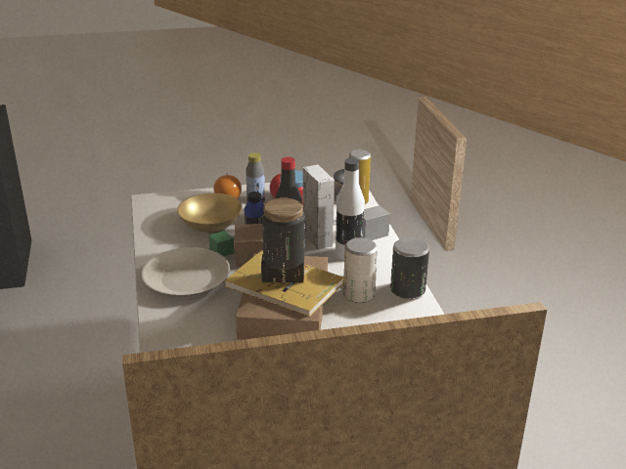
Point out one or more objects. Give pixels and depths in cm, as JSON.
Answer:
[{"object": "can", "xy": [360, 270], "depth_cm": 162.6}]

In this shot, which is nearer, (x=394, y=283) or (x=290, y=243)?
(x=290, y=243)

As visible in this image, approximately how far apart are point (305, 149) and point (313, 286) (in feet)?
8.70

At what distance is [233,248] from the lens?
5.991ft

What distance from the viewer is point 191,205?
1.97 metres

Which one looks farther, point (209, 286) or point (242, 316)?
point (209, 286)

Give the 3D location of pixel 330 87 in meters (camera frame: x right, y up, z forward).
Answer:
(0.105, 0.904, 4.997)

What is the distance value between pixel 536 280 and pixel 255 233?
170.4 cm

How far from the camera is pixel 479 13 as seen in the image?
441.6cm

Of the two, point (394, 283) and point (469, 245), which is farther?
point (469, 245)

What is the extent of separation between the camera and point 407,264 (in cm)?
163.8

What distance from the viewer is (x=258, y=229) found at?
1.80 metres

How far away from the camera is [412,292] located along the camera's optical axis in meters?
1.67

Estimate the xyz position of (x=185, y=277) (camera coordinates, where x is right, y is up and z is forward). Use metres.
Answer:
(-0.273, -0.091, 1.743)

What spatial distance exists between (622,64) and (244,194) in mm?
2600

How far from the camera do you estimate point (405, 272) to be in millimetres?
1649

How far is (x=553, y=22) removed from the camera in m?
4.12

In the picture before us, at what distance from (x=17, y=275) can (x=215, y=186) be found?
4.542 ft
